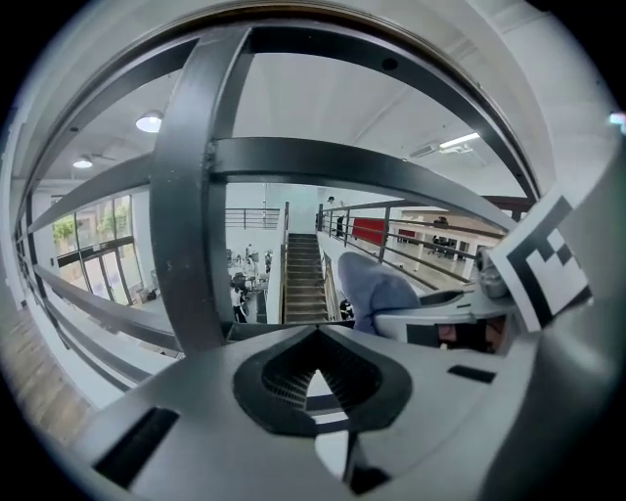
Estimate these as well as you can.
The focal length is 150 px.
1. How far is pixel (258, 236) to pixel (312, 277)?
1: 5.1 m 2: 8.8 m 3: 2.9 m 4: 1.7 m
3: 2.9 m
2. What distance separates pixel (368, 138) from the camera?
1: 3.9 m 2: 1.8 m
1: 3.9 m
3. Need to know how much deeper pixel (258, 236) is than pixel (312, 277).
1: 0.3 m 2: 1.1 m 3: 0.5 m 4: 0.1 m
2: 1.1 m
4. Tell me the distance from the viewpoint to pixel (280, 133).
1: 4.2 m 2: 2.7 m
1: 4.2 m
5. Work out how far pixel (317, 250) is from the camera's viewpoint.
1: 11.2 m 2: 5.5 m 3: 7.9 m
2: 5.5 m
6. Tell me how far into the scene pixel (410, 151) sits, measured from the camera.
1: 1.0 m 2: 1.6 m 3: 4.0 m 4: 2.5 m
3: 4.0 m
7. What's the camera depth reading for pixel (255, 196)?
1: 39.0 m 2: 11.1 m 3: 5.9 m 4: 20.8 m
3: 5.9 m
